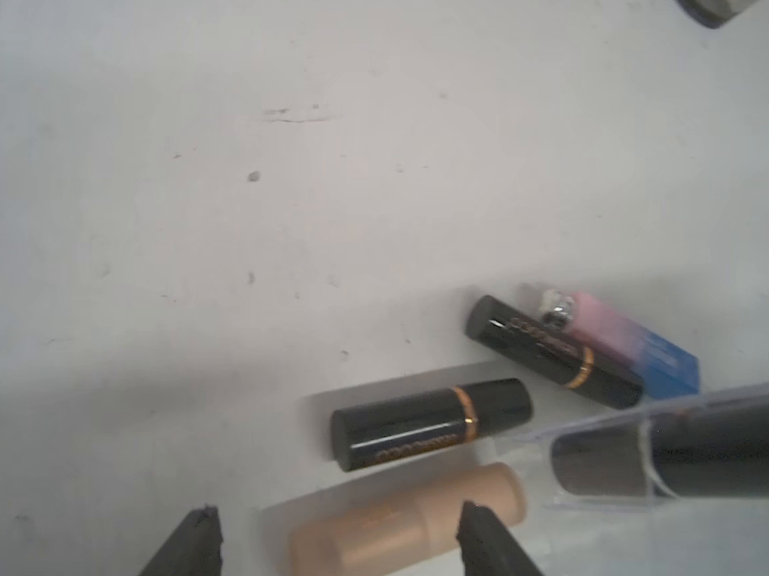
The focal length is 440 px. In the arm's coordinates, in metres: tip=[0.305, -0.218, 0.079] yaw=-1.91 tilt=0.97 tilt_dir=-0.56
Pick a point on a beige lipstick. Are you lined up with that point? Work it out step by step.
Beige lipstick: pixel (378, 533)
Going straight down, the gripper lands at: (263, 514)
Gap right in the image ~ 0.035 m
Gap up in the image ~ -0.006 m
Image right, in the arm's axes = (cos(yaw), sin(yaw)) = (cos(-1.91), sin(-1.91)) = (-0.333, -0.943)
Image up, in the arm's axes = (-sin(yaw), cos(yaw)) = (0.943, -0.333)
Move = gap right * image right + gap up * image up = 0.035 * (-0.333, -0.943) + (-0.006) * (0.943, -0.333) = (-0.017, -0.031) m
Target = tip + move = (0.305, -0.218) + (-0.017, -0.031) = (0.288, -0.249) m
Distance to move = sqrt((-0.017)**2 + (-0.031)**2) = 0.035 m
Lined up (within 0.02 m)? 0.035 >= 0.02, so no
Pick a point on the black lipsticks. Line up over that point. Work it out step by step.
Black lipsticks: pixel (431, 428)
Going straight down, the gripper lands at: (263, 514)
Gap right in the image ~ 0.057 m
Gap up in the image ~ 0.027 m
Image right, in the arm's axes = (cos(yaw), sin(yaw)) = (cos(-1.91), sin(-1.91)) = (-0.333, -0.943)
Image up, in the arm's axes = (-sin(yaw), cos(yaw)) = (0.943, -0.333)
Move = gap right * image right + gap up * image up = 0.057 * (-0.333, -0.943) + 0.027 * (0.943, -0.333) = (0.006, -0.063) m
Target = tip + move = (0.305, -0.218) + (0.006, -0.063) = (0.311, -0.281) m
Distance to move = sqrt(0.006**2 + (-0.063)**2) = 0.063 m
Lined up already (within 0.02 m)? 0.063 >= 0.02, so no
